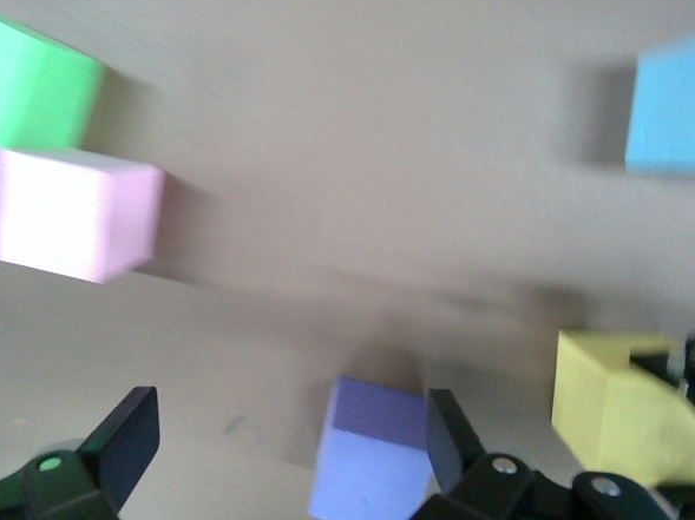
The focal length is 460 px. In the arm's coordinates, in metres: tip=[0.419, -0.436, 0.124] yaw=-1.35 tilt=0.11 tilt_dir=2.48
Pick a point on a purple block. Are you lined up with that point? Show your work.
Purple block: pixel (373, 472)
Where the gripper would land: (322, 306)
Offset right in the picture ≈ 0.031 m
Offset up in the picture ≈ -0.077 m
Picture right, in the arm's axes = (cos(yaw), sin(yaw)) = (cos(-1.35), sin(-1.35)) = (0.219, -0.976)
Picture up, in the arm's axes = (-sin(yaw), cos(yaw)) = (0.976, 0.219)
Move = offset right · picture right + offset up · picture up = 0.031 · (0.219, -0.976) + (-0.077) · (0.976, 0.219) = (-0.068, -0.047) m
Goal = tip + move = (0.419, -0.436) + (-0.068, -0.047) = (0.351, -0.483) m
Distance to move = √((-0.068)² + (-0.047)²) = 0.083 m
Lined up (within 0.02 m)? 0.083 ≥ 0.02, so no
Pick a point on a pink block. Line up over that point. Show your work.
Pink block: pixel (74, 212)
Where the gripper would land: (322, 306)
Offset right in the picture ≈ -0.120 m
Offset up in the picture ≈ 0.068 m
Picture right, in the arm's axes = (cos(yaw), sin(yaw)) = (cos(-1.35), sin(-1.35)) = (0.219, -0.976)
Picture up, in the arm's axes = (-sin(yaw), cos(yaw)) = (0.976, 0.219)
Move = offset right · picture right + offset up · picture up = -0.120 · (0.219, -0.976) + 0.068 · (0.976, 0.219) = (0.040, 0.132) m
Goal = tip + move = (0.419, -0.436) + (0.040, 0.132) = (0.459, -0.304) m
Distance to move = √(0.040² + 0.132²) = 0.138 m
Lined up before the move (within 0.02 m)? 0.138 ≥ 0.02, so no
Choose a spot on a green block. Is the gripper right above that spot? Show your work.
Green block: pixel (17, 90)
Where the gripper would land: (322, 306)
Offset right in the picture ≈ -0.148 m
Offset up in the picture ≈ 0.131 m
Picture right, in the arm's axes = (cos(yaw), sin(yaw)) = (cos(-1.35), sin(-1.35)) = (0.219, -0.976)
Picture up, in the arm's axes = (-sin(yaw), cos(yaw)) = (0.976, 0.219)
Move = offset right · picture right + offset up · picture up = -0.148 · (0.219, -0.976) + 0.131 · (0.976, 0.219) = (0.095, 0.173) m
Goal = tip + move = (0.419, -0.436) + (0.095, 0.173) = (0.514, -0.263) m
Distance to move = √(0.095² + 0.173²) = 0.197 m
Lined up (within 0.02 m)? 0.197 ≥ 0.02, so no
